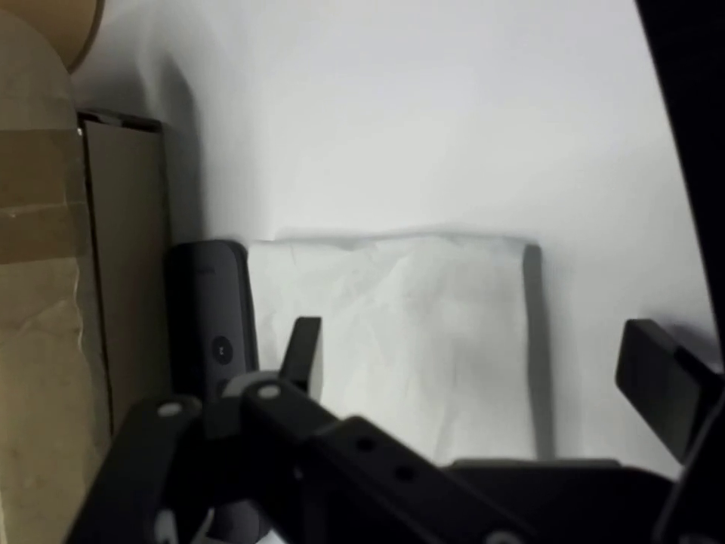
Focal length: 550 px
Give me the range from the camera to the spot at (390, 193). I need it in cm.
I'd estimate 21.0 centimetres.
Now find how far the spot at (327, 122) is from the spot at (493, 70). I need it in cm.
It's about 6.8 centimetres.
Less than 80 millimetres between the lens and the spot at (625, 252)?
no
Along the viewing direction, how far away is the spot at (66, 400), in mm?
That's 211 millimetres.
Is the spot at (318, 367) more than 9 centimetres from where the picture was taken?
yes
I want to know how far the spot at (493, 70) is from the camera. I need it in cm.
It's about 18.6 centimetres away.
